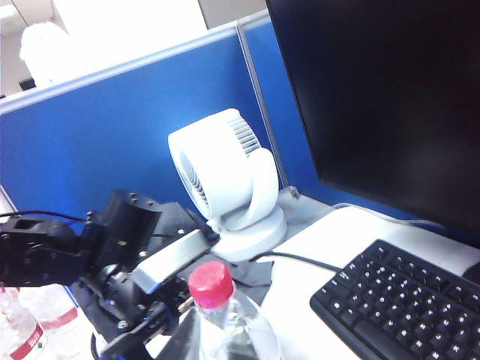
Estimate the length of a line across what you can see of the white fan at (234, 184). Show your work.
Physical size ≈ 19.4 cm
Endpoints: (193, 203), (276, 166)
Size in pixels = sqrt((276 - 193)^2 + (203 - 166)^2) = 91 px
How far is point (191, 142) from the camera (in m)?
0.64
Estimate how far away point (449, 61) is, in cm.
27.2
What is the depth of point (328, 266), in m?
0.54
